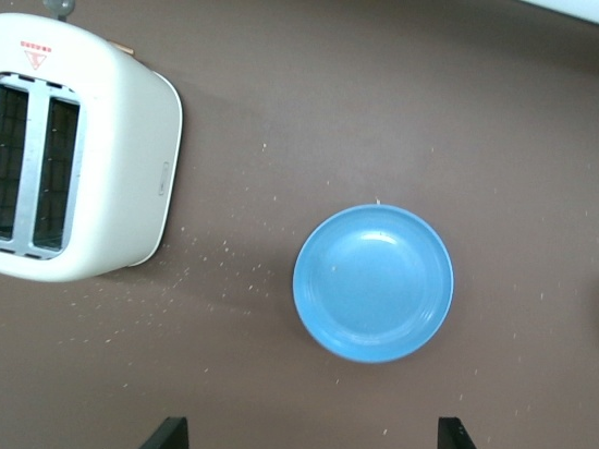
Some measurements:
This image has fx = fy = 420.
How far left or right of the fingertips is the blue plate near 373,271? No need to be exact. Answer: It's 5 centimetres right.
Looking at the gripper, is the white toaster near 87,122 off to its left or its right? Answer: left
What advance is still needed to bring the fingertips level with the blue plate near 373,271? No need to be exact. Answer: The blue plate near 373,271 is 38 centimetres ahead.
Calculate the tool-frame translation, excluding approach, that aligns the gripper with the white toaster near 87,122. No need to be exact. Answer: It's 20 centimetres left and 16 centimetres up.
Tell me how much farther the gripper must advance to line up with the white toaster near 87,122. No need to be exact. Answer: Approx. 20 centimetres.
